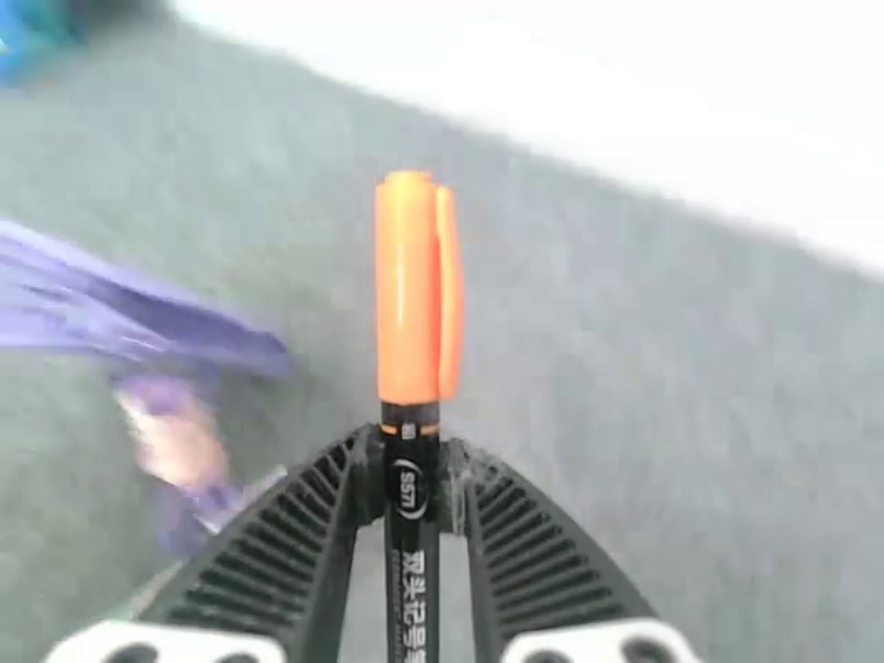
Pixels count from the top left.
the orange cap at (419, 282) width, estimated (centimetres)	1.6
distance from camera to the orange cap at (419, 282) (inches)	4.5
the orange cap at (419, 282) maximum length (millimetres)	42
